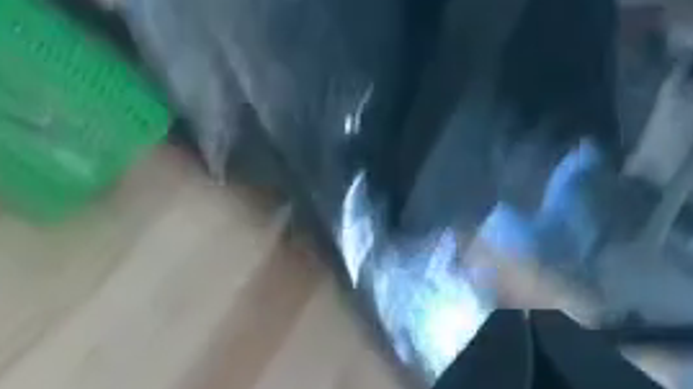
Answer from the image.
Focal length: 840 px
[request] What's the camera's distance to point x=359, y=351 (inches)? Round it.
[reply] 24 inches
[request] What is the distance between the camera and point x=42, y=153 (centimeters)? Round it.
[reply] 52 centimeters
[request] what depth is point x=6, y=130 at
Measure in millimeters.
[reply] 516 millimeters
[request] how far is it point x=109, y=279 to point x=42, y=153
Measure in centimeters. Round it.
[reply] 8 centimeters
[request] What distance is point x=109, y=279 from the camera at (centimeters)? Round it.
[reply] 53 centimeters
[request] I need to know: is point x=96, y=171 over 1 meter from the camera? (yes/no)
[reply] no
